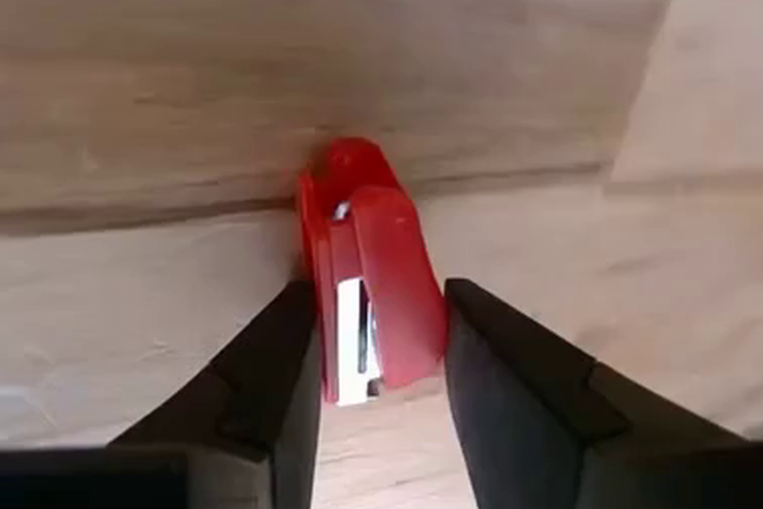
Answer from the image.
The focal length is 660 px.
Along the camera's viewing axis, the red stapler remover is 3 in out.
